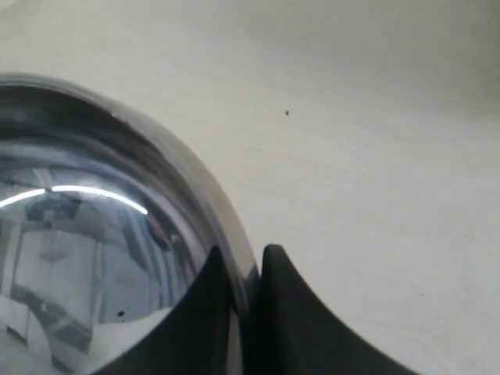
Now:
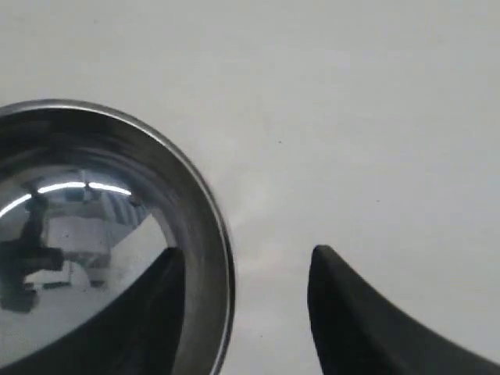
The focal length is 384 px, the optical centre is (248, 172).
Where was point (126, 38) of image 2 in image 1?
out of view
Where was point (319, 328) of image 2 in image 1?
on the gripper
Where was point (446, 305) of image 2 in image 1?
out of view
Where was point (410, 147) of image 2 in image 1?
out of view
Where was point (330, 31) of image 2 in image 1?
out of view
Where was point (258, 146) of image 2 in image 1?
out of view
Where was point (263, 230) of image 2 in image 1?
out of view
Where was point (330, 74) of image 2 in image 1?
out of view
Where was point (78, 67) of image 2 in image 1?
out of view
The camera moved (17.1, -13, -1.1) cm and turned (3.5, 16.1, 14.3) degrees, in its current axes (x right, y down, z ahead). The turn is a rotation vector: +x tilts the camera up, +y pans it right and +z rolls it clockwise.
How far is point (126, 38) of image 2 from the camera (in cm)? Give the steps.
Match in image 1: out of view, so can't triangulate
Estimated depth ~ 20.2 cm
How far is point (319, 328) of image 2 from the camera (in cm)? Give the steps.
Match in image 1: it moves with the camera, so can't triangulate
Estimated depth ~ 10.6 cm
